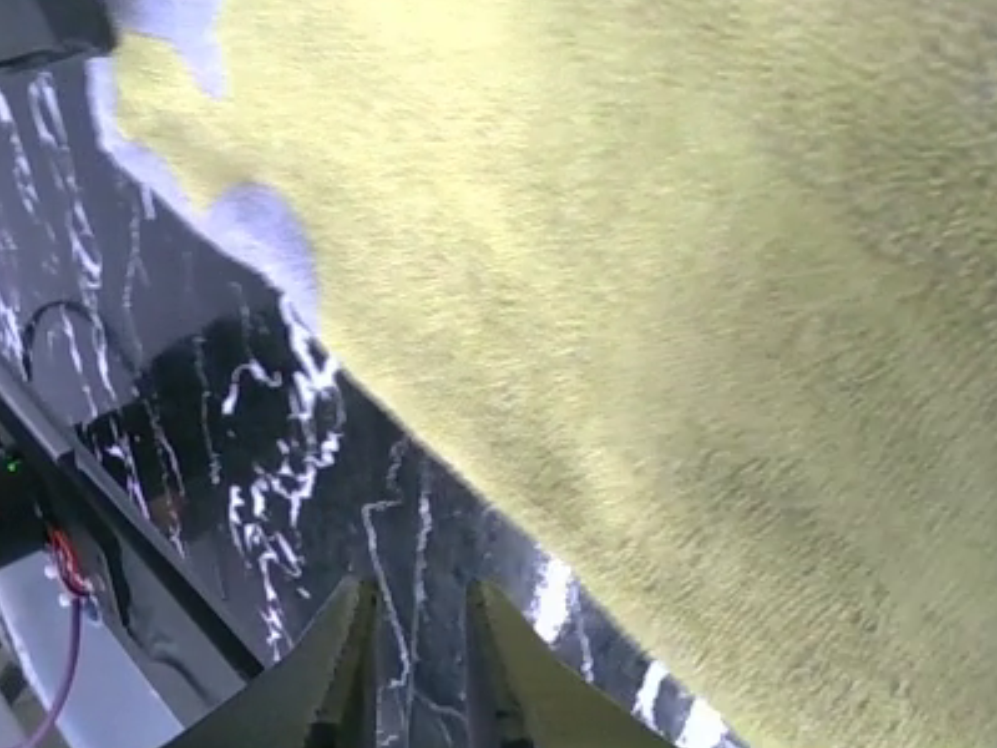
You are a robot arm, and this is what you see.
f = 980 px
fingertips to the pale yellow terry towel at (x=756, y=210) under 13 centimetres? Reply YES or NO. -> YES
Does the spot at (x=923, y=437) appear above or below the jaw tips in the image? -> above
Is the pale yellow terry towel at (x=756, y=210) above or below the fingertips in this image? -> above
